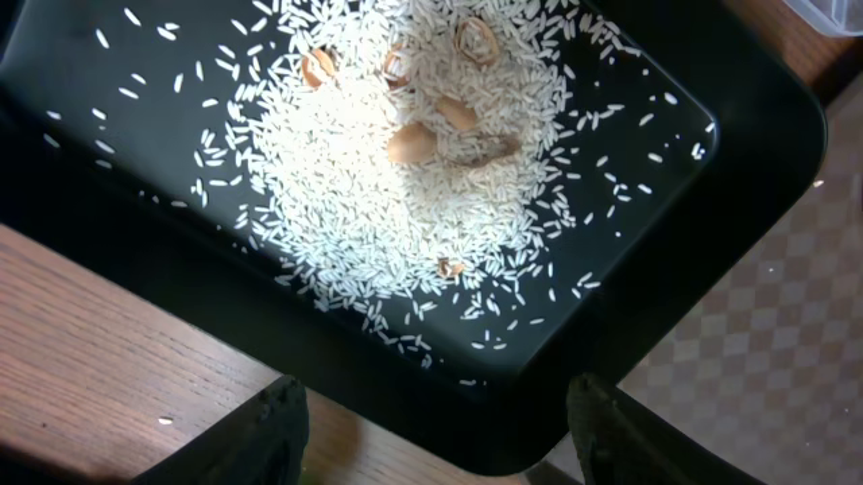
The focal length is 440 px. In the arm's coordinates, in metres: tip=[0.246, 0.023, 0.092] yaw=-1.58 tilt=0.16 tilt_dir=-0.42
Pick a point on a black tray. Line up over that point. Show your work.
Black tray: at (492, 425)
Going straight down, the gripper lands at: (418, 251)
Offset right in the image ≈ 0.036 m
Offset up in the image ≈ -0.085 m
Image right, in the arm's axes = (cos(yaw), sin(yaw)) = (cos(-1.58), sin(-1.58)) = (-0.009, -1.000)
Image up, in the arm's axes = (-sin(yaw), cos(yaw)) = (1.000, -0.009)
Move = offset right × image right + offset up × image up = 0.036 × (-0.009, -1.000) + (-0.085) × (1.000, -0.009) = (-0.085, -0.035) m
Goal = tip + move = (0.246, 0.023) + (-0.085, -0.035) = (0.161, -0.012) m
Length of the move = √((-0.085)² + (-0.035)²) = 0.092 m
Lined up before the move (within 0.02 m)? 0.092 ≥ 0.02, so no
